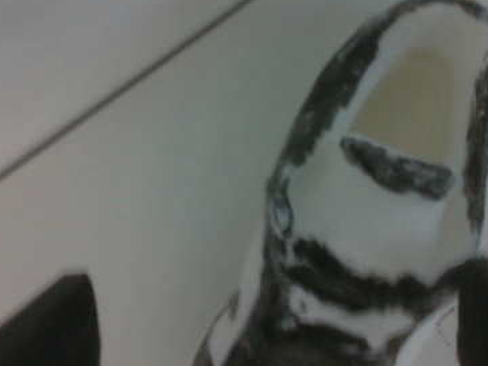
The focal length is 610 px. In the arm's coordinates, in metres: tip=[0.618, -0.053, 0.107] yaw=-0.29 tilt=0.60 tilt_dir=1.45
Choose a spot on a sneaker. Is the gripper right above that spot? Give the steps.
Sneaker: at (380, 187)
Going straight down, the gripper lands at: (292, 307)
Error right in the picture: about 0.021 m
Error up in the picture: about 0.025 m
Picture right, in the arm's axes = (cos(yaw), sin(yaw)) = (cos(-0.29), sin(-0.29)) = (0.958, -0.286)
Picture up, in the arm's axes = (-sin(yaw), cos(yaw)) = (0.286, 0.958)
Move = error right * picture right + error up * picture up = 0.021 * (0.958, -0.286) + 0.025 * (0.286, 0.958) = (0.027, 0.018) m
Target = tip + move = (0.618, -0.053) + (0.027, 0.018) = (0.645, -0.035) m
Distance to move = sqrt(0.027^2 + 0.018^2) = 0.032 m
Lined up (within 0.02 m)? 0.032 >= 0.02, so no
